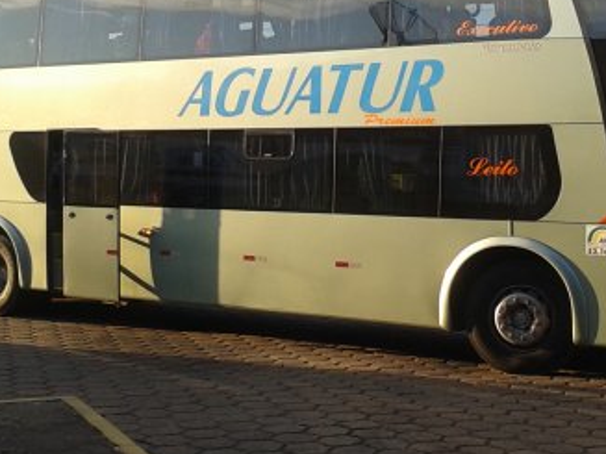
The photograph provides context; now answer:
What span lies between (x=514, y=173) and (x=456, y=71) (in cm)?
112

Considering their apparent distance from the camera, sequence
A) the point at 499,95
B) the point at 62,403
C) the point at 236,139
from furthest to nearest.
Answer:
the point at 236,139, the point at 499,95, the point at 62,403

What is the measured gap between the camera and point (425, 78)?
9393 mm

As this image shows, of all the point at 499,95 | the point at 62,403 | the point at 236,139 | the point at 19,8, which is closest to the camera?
the point at 62,403

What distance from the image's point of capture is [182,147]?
37.0ft

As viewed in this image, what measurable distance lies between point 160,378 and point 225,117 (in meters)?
3.15

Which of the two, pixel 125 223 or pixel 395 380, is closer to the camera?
pixel 395 380

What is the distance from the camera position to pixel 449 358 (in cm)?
1025

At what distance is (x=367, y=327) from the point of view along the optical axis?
12524mm

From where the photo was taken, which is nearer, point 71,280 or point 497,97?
point 497,97

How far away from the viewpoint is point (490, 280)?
921 cm

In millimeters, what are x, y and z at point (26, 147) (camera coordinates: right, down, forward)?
(-3419, -998, 12604)

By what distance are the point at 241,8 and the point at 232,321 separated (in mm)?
4261

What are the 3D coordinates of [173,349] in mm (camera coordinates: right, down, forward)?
(-1369, 1293, 10774)

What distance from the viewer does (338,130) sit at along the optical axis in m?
10.0

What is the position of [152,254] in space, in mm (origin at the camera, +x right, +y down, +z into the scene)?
(-1721, 314, 11654)

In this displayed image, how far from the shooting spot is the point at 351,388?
8591 millimetres

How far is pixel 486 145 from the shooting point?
9.09m

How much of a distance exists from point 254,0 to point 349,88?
1.59 metres

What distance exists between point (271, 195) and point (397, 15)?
2.35 m

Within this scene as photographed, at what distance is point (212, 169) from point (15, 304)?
3.78 metres

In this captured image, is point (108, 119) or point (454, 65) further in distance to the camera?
point (108, 119)

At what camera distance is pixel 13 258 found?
42.6 feet
